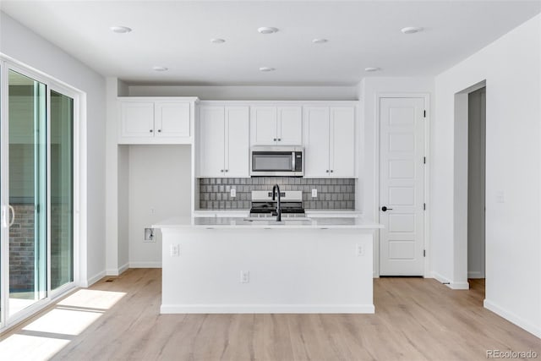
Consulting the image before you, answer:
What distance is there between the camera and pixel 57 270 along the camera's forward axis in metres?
5.06

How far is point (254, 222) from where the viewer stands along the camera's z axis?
4426mm

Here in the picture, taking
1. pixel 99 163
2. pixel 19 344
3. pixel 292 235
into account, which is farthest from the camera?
pixel 99 163

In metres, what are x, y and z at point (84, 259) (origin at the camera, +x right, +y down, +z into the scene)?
(-2.25, 0.95, 5.57)

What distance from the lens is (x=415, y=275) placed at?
6.19m

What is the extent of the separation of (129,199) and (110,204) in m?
0.54

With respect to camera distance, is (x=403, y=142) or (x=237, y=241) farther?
(x=403, y=142)

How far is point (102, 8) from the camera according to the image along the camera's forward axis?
3.64 meters

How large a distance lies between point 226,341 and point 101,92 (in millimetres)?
3916

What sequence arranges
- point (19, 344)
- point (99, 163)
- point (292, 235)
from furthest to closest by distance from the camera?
point (99, 163)
point (292, 235)
point (19, 344)

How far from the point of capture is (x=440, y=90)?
6.00 meters

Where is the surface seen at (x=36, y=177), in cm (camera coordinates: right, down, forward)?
(-230, -3, 454)

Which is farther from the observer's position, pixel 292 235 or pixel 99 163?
pixel 99 163

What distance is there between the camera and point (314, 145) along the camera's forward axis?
21.2ft

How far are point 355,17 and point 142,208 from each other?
169 inches

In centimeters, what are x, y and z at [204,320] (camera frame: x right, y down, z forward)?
(-60, 128, 421)

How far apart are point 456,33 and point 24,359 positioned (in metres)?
4.47

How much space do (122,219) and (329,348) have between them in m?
3.98

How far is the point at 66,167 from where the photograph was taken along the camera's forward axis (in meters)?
5.29

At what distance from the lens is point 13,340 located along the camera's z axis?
3.69 meters

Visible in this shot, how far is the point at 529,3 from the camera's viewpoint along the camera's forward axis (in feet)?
11.6

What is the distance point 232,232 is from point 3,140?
215 centimetres
